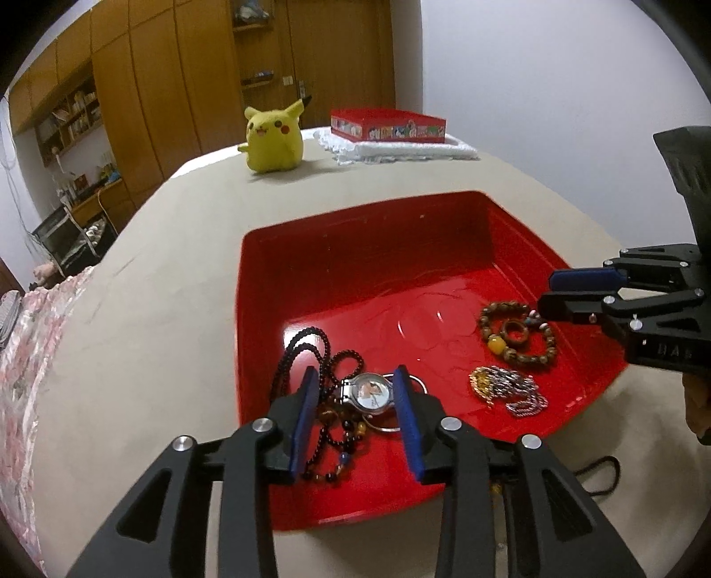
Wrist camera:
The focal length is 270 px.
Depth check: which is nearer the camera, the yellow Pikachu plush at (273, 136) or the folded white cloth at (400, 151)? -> yellow Pikachu plush
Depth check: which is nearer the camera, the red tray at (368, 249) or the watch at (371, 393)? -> watch
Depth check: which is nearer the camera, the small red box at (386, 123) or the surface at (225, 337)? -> surface at (225, 337)
